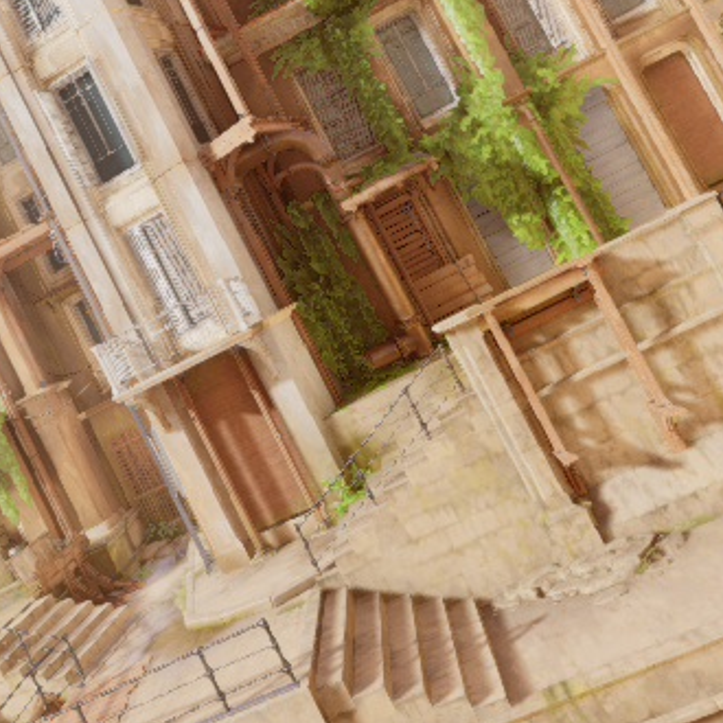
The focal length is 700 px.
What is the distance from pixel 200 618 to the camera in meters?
13.7

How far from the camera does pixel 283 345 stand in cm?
1495

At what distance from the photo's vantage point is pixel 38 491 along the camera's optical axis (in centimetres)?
1980

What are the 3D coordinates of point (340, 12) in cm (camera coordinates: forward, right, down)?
(1659, -54, -869)

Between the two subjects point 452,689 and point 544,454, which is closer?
point 452,689

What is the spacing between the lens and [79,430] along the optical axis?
20.6m

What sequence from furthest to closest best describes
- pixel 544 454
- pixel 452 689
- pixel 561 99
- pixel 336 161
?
pixel 561 99 > pixel 336 161 > pixel 544 454 > pixel 452 689

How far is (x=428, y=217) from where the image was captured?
1744cm

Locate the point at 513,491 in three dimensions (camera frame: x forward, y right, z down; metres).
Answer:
(12.90, 2.47, 2.13)

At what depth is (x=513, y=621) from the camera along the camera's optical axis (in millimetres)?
12315

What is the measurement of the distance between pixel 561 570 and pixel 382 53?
12151mm

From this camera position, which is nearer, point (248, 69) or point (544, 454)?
point (544, 454)

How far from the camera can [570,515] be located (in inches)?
493

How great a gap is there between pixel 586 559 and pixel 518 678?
2.48m

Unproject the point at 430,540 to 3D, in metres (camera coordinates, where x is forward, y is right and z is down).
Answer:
(13.02, 1.08, 3.01)

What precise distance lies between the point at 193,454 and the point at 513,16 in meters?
13.1

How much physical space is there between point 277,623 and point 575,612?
4.73m

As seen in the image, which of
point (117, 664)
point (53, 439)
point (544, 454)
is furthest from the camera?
point (53, 439)

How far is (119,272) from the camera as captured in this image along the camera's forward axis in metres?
15.1

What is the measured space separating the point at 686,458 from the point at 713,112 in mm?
9846

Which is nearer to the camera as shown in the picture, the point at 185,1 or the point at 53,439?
the point at 185,1

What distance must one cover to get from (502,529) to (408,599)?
6.62 ft

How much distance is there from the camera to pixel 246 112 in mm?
14565
